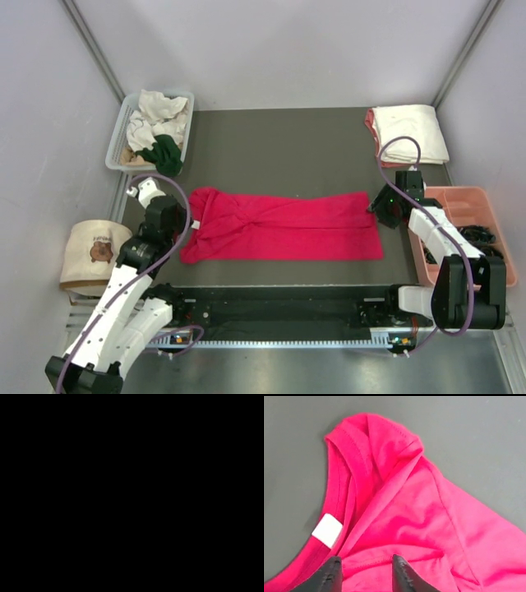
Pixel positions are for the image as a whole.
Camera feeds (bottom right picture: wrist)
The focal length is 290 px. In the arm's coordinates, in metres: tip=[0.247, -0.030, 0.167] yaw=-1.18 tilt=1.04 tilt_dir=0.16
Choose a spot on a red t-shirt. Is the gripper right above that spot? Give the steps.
Red t-shirt: pixel (419, 517)
Where the gripper would land: (312, 562)
Gap right in the image ≈ 0.114 m
Gap up in the image ≈ 0.049 m
Image right, in the arm's axes = (cos(yaw), sin(yaw)) = (cos(-1.18), sin(-1.18)) = (0.381, -0.925)
Image up, in the arm's axes = (-sin(yaw), cos(yaw)) = (0.925, 0.381)
Move = gap right × image right + gap up × image up = 0.114 × (0.381, -0.925) + 0.049 × (0.925, 0.381) = (0.089, -0.087) m
New position = tip + move = (0.247, -0.030) + (0.089, -0.087) = (0.336, -0.117) m
Distance to move = √(0.089² + (-0.087)²) = 0.124 m
Lined up (within 0.02 m)? 0.124 ≥ 0.02, so no
